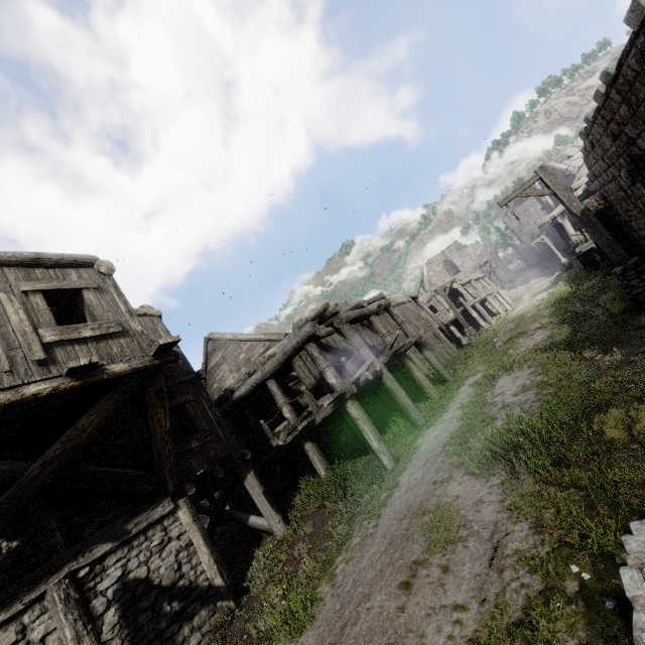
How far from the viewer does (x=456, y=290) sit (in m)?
34.0

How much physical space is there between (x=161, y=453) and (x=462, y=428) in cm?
707

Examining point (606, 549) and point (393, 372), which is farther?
point (393, 372)

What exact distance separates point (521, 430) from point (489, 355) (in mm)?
8390

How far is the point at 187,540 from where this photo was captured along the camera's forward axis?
7.42 m

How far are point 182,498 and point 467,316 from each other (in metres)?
29.7

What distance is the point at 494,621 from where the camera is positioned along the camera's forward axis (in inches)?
123

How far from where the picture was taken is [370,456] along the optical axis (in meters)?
11.5

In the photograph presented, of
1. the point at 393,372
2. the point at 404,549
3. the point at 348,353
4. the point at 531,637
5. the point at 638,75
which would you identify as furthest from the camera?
the point at 393,372

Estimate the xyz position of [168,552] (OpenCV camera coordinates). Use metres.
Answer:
(-3.37, 5.05, 7.07)

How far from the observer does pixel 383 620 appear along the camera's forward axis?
4.02m

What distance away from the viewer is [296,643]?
464 centimetres

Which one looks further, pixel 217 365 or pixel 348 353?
pixel 217 365

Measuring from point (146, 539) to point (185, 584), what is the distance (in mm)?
1275

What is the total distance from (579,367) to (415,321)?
15451 millimetres

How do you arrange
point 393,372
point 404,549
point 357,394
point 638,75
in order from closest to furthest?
point 404,549 < point 638,75 < point 357,394 < point 393,372

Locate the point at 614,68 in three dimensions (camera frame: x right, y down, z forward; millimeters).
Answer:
(6736, -5875, 7445)

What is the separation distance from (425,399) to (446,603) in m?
10.9

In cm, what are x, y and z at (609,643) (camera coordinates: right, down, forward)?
(223, 250, 251)

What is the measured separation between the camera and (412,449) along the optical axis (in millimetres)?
8539

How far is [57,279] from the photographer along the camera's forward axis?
22.0 feet

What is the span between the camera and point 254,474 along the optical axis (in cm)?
976

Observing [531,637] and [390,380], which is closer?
[531,637]
